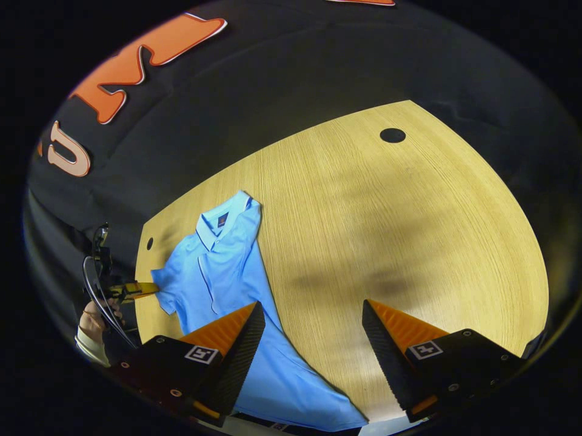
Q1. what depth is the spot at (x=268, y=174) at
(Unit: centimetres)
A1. 43.6

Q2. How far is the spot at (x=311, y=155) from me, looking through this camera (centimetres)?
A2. 40.1

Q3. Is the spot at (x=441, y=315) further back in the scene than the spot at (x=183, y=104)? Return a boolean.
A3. false

